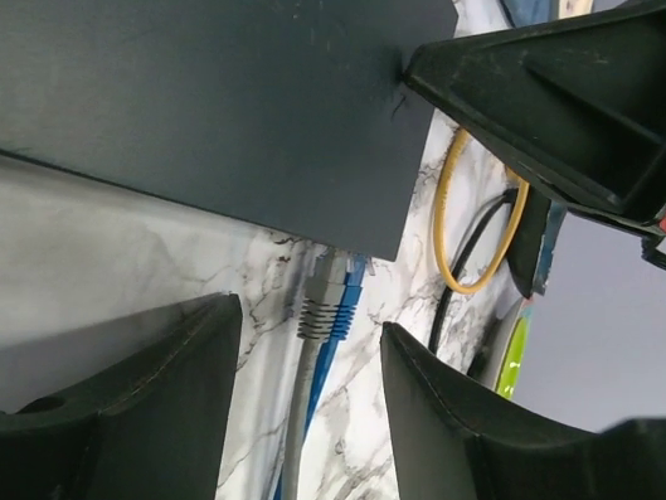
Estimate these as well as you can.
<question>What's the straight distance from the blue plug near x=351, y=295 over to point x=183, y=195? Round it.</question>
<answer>Straight line: 11 centimeters.</answer>
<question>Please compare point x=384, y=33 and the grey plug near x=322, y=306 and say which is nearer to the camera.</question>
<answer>I'd say point x=384, y=33.</answer>
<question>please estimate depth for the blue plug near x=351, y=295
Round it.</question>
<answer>About 19 centimeters from the camera.</answer>
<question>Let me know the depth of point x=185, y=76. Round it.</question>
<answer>9 centimeters or so.</answer>
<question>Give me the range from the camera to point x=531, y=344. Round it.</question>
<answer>Maybe 70 centimeters.</answer>
